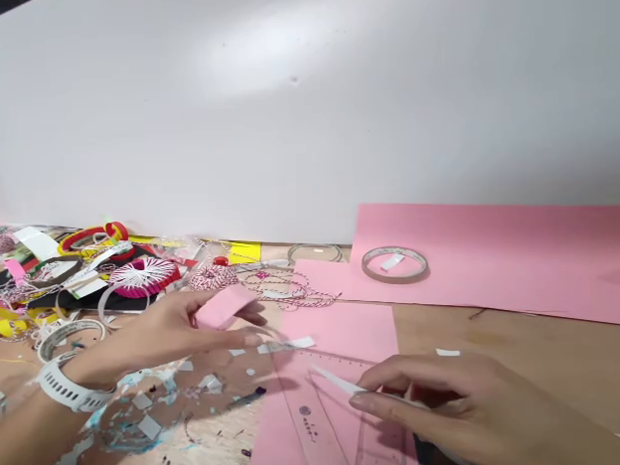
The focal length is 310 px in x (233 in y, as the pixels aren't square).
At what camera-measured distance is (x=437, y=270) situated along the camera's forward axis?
0.483 metres

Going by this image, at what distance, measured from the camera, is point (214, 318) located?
0.863 feet

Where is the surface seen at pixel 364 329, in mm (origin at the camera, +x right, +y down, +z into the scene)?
(61, 152, 385)

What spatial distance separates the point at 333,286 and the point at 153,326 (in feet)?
0.899

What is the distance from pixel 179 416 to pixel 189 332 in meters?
0.135

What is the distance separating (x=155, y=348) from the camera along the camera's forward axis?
0.220m

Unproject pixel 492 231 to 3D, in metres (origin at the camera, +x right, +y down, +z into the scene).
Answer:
(0.231, 0.002, 0.502)

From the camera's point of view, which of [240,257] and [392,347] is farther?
[240,257]

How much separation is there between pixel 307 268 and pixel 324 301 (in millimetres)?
84

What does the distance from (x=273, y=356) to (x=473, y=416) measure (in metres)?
0.192

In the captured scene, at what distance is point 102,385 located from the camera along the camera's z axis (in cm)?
20.1

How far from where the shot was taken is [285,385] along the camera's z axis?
30.5cm

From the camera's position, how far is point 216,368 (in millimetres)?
318

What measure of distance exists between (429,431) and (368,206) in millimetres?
370

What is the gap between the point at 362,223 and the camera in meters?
0.514

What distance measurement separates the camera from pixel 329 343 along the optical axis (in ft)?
1.186

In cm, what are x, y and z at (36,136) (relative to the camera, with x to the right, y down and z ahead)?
(-83.1, -40.3, 80.3)

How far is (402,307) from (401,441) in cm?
18.9

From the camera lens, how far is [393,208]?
50.7 centimetres
